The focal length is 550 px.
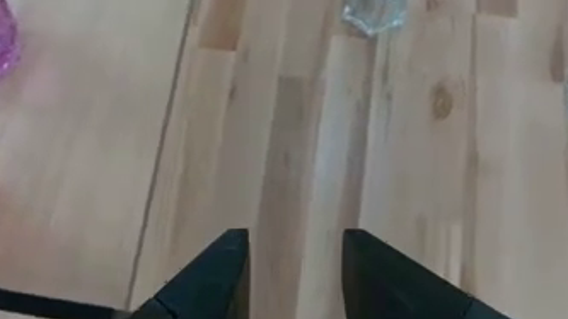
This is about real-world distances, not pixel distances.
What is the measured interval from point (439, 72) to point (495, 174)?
10.8cm

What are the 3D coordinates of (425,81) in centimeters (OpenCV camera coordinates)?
(13.2, -7.4, 52.6)

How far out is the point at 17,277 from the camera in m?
0.320

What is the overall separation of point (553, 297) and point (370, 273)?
44.5 cm

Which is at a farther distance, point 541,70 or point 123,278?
point 541,70

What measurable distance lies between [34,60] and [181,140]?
0.166 meters

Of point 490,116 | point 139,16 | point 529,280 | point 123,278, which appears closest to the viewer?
point 123,278

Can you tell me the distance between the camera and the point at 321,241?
0.479m

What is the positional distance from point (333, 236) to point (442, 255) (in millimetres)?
93

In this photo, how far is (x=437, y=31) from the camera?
0.542m

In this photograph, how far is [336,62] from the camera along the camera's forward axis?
53.0 cm

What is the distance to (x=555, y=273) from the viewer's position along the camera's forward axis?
18.67 inches

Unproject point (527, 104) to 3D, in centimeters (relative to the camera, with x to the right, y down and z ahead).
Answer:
(22.4, -5.0, 52.0)

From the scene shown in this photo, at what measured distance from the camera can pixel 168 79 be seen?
362 mm

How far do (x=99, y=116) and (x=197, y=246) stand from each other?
0.166 meters

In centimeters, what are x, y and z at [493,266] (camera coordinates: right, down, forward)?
(17.6, 9.1, 47.5)

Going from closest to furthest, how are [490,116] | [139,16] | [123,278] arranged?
[123,278] → [139,16] → [490,116]

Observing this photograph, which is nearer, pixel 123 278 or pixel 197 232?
pixel 123 278

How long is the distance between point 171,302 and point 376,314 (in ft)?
0.106

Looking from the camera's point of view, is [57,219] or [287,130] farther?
[287,130]

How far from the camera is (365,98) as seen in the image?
0.520 meters

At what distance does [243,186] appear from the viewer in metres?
0.492

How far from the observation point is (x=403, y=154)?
0.504 metres
